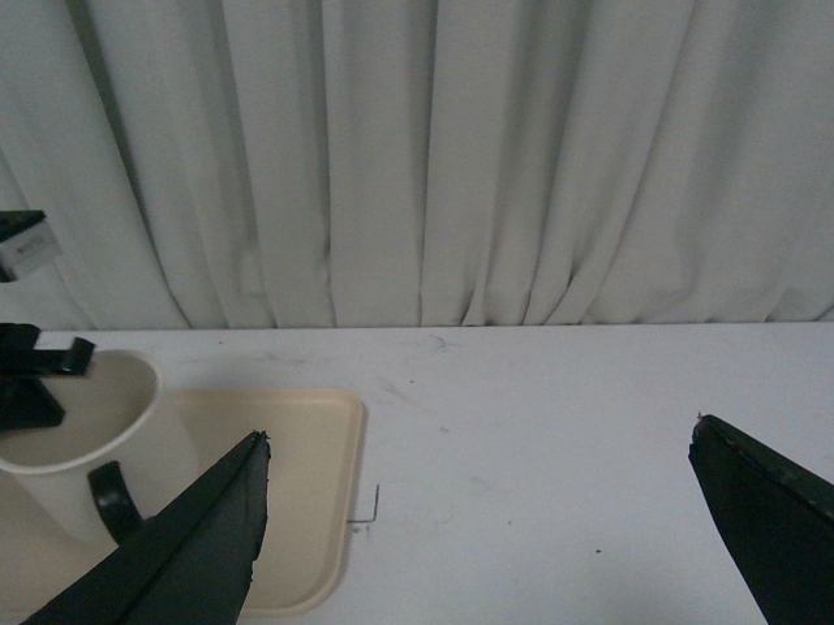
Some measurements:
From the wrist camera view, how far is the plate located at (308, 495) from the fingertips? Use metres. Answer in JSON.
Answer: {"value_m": 0.344}
